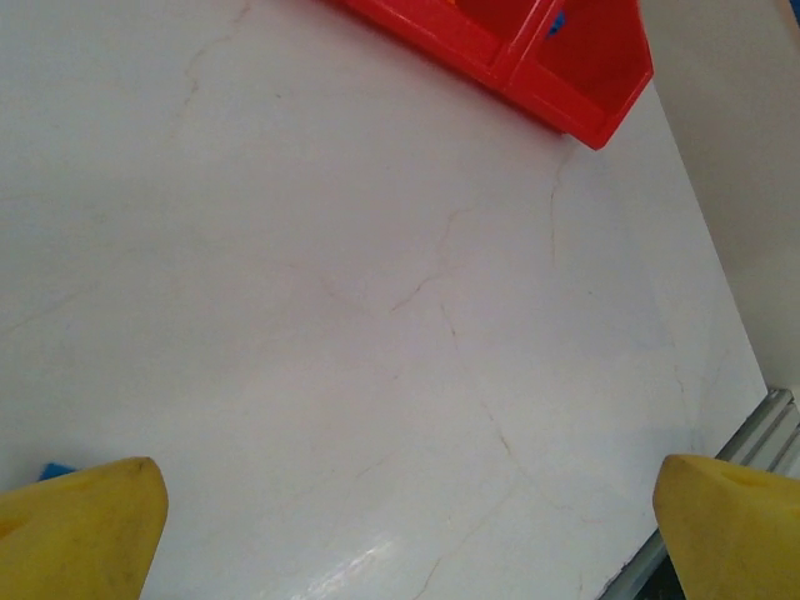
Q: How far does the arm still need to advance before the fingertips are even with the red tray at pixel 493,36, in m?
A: 0.291 meters
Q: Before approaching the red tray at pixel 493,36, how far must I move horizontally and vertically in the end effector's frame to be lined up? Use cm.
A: right: 5.6 centimeters and up: 8.8 centimeters
